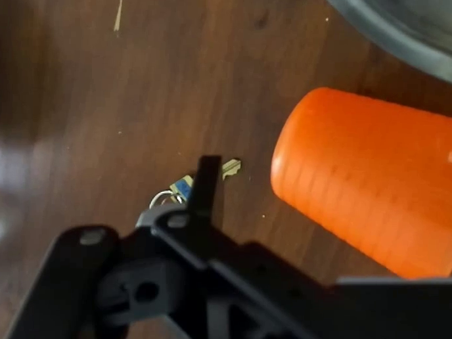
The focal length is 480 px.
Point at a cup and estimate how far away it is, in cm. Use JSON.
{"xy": [385, 180], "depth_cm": 19.5}
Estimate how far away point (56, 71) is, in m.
0.31
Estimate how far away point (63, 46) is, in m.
0.30
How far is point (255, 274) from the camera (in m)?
0.09
